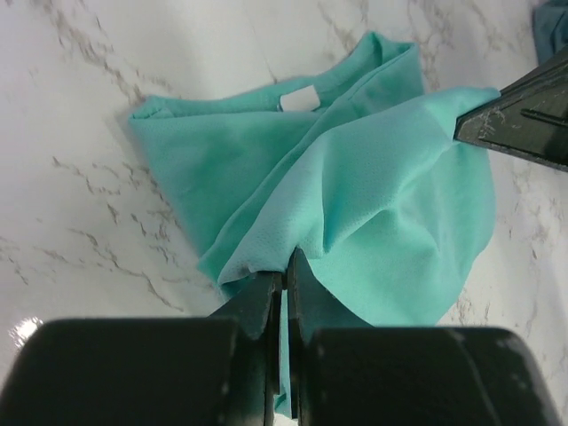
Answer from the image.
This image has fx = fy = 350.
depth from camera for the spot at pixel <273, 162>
I'd say 8.2 in.
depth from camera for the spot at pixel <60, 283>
I'd say 6.4 in.
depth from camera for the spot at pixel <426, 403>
I'd say 1.2 in.
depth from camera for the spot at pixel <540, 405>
I'd say 1.2 in.
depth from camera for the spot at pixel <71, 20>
I'd say 6.5 in.
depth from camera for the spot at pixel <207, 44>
I'd say 7.8 in.
